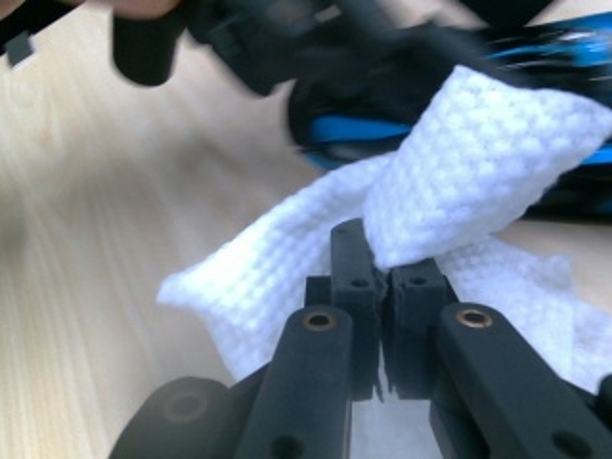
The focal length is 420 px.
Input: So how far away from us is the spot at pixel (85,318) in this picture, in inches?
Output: About 6.4 in
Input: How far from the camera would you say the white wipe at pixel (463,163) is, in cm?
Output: About 6.6 cm
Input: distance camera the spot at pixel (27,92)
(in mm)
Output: About 295 mm
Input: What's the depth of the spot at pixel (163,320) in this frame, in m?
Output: About 0.150 m
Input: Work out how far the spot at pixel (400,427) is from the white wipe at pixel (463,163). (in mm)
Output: About 54 mm
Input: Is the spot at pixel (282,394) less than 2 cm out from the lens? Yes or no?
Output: No
